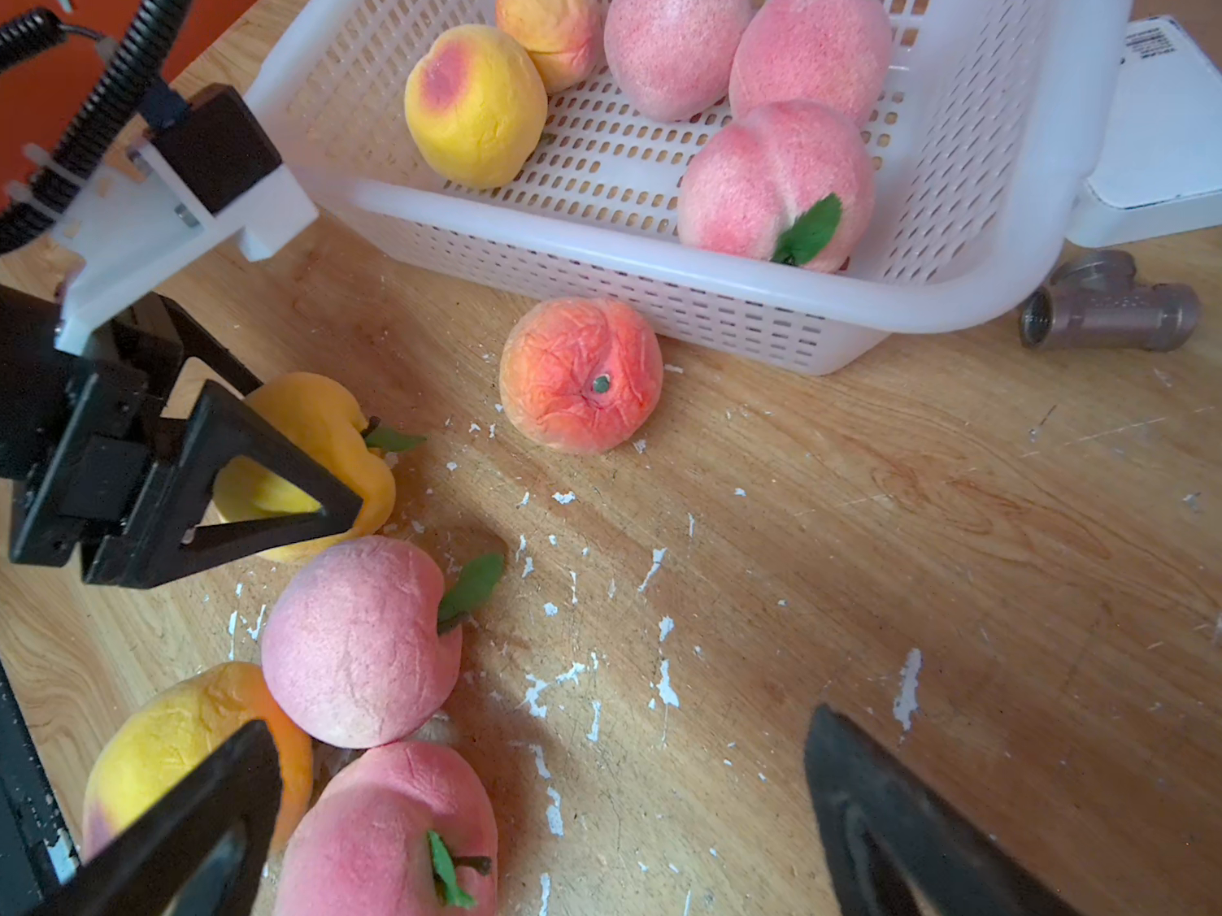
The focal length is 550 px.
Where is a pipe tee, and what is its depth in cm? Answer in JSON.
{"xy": [1111, 306], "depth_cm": 21.9}
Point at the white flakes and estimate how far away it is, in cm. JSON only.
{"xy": [663, 685], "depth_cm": 22.7}
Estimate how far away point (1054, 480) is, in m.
0.220
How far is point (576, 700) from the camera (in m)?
0.232
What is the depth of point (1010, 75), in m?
0.205
